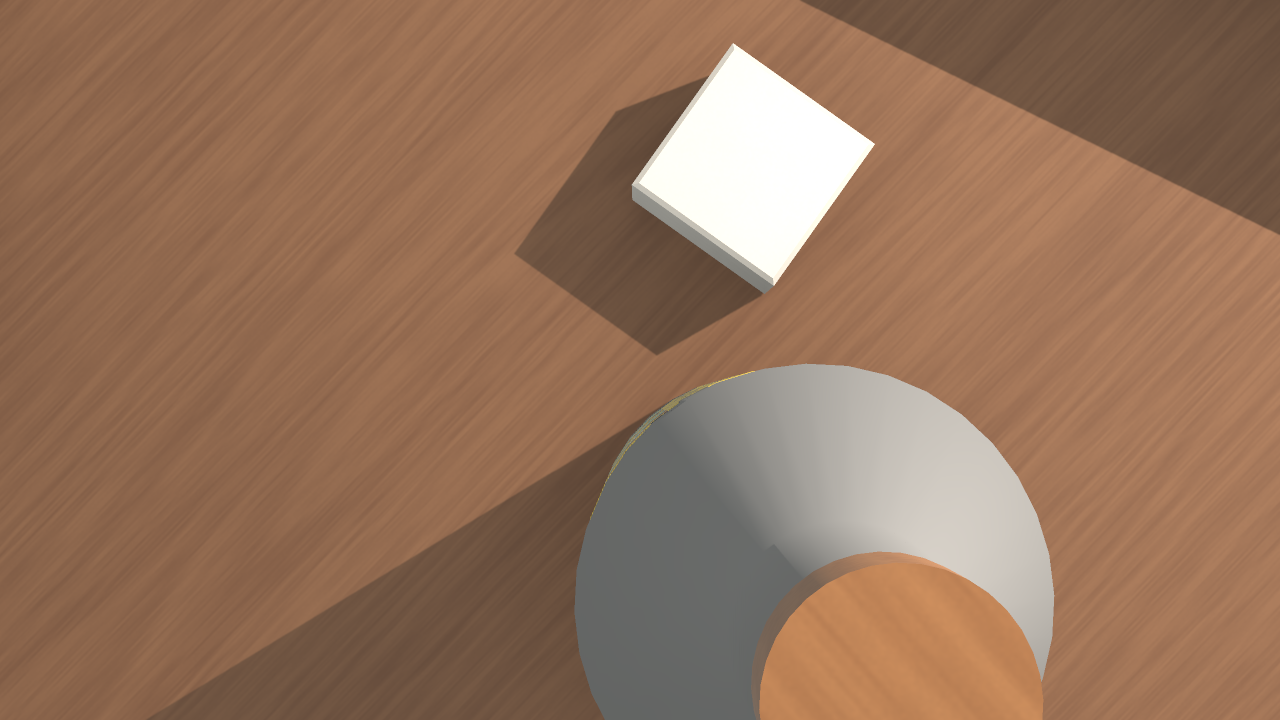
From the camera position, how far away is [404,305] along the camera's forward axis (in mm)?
532

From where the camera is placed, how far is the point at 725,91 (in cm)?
49.3

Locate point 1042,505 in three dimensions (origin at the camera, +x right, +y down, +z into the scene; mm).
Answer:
(98, 35, 531)

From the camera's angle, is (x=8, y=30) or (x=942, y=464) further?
(x=8, y=30)

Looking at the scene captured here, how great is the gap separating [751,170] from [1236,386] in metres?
0.136

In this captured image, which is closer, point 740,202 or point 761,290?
point 740,202

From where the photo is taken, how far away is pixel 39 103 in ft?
1.749

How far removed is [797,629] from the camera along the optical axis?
0.230 metres

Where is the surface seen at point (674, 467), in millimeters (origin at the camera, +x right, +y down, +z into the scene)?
(5, 16, 330)

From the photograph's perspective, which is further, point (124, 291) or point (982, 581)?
point (124, 291)

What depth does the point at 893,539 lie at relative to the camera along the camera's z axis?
0.276 meters

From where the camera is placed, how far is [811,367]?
34.4 cm

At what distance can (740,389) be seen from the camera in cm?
34.1

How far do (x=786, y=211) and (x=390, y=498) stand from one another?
0.399ft

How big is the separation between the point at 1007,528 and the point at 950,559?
31mm

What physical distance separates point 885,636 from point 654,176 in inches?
10.75

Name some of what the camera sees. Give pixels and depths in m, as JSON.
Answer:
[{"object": "block", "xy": [750, 169], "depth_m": 0.493}]

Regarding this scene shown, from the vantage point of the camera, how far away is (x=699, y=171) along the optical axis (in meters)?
0.493
